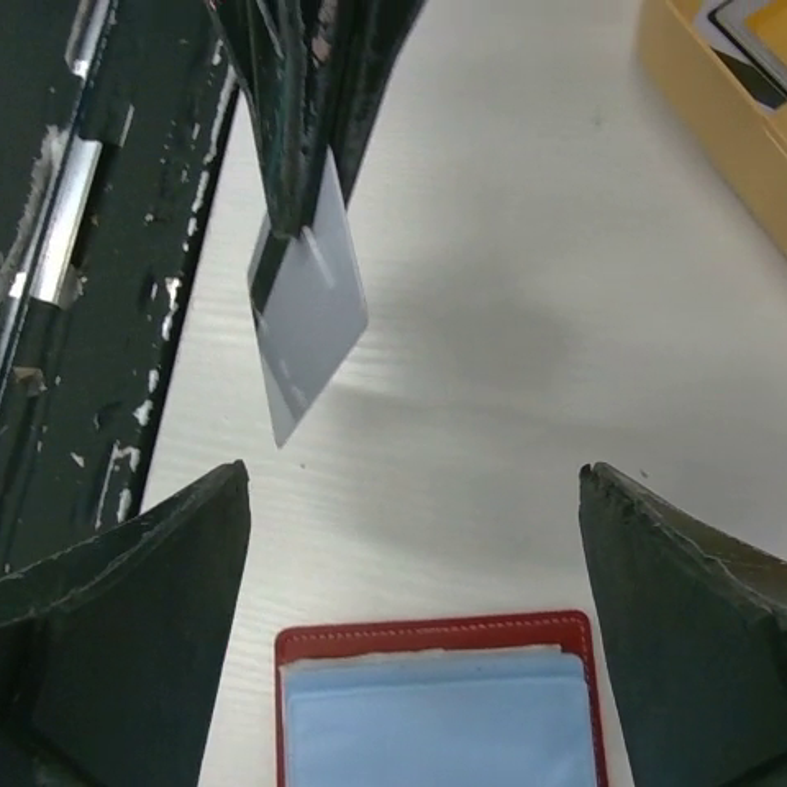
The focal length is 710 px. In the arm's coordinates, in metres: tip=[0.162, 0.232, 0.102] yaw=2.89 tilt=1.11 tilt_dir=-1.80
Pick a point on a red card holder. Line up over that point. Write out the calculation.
Red card holder: at (527, 630)
Going straight down, the gripper lands at: (433, 507)
Offset right in the image ≈ 0.031 m
Offset up in the image ≈ -0.040 m
Image right, in the arm's axes = (cos(yaw), sin(yaw)) = (cos(2.89), sin(2.89)) = (-0.969, 0.249)
Image up, in the arm's axes = (-sin(yaw), cos(yaw)) = (-0.249, -0.969)
Move = offset right · image right + offset up · image up = 0.031 · (-0.969, 0.249) + (-0.040) · (-0.249, -0.969) = (-0.020, 0.046) m
Goal = tip + move = (0.162, 0.232) + (-0.020, 0.046) = (0.142, 0.278) m
Distance to move = √((-0.020)² + 0.046²) = 0.050 m
Already lined up (within 0.02 m)? 0.050 ≥ 0.02, so no
